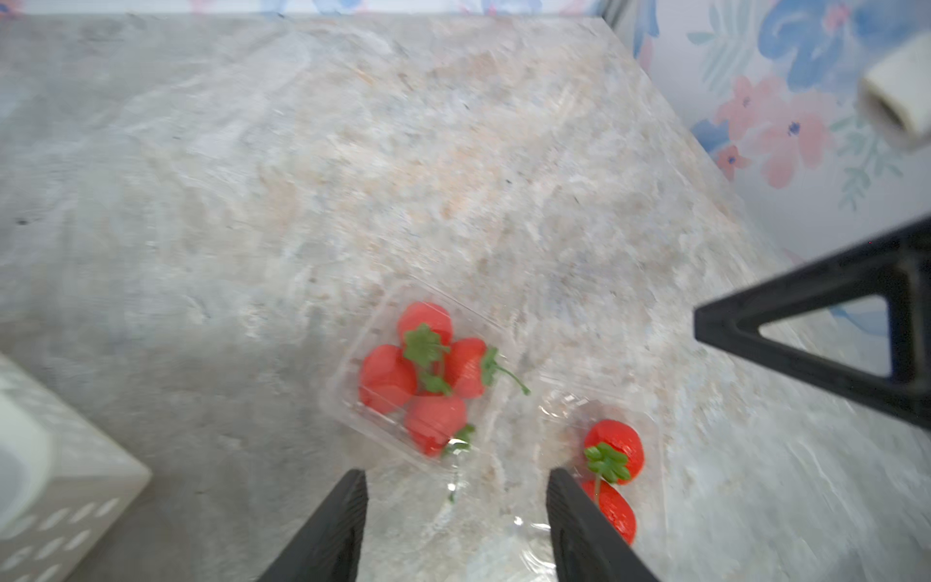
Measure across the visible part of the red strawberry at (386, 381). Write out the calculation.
Actual size ≈ 3.7 cm
Edges: (364, 359), (407, 401)
Apparent size = √((407 - 364)² + (401 - 359)²) = 60 px
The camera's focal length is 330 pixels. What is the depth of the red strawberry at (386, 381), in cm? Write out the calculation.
Distance = focal length · actual size / apparent size = 330 · 3.7 / 60 = 20.4 cm
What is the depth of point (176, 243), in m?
0.252
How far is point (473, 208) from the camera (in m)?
0.323
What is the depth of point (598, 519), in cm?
7.2
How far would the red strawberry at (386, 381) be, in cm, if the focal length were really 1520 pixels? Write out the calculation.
Distance = focal length · actual size / apparent size = 1520 · 3.7 / 60 = 93.7 cm
